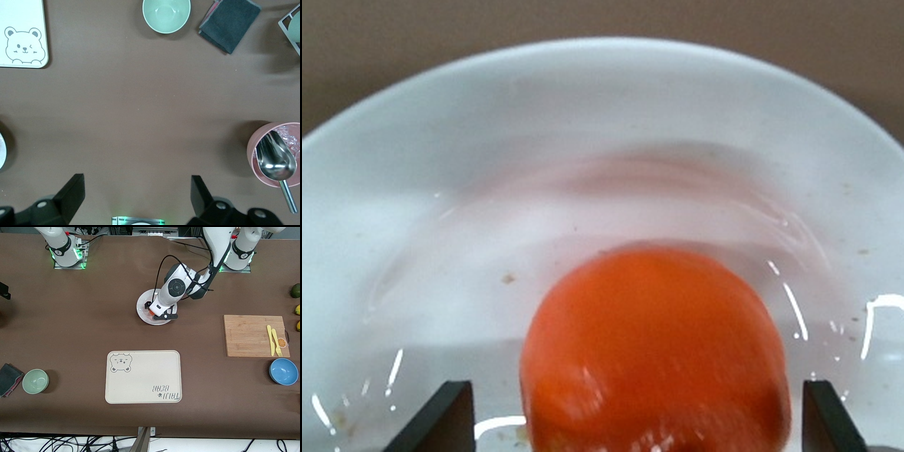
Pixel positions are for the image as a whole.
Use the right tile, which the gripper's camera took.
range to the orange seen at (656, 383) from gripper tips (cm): 4
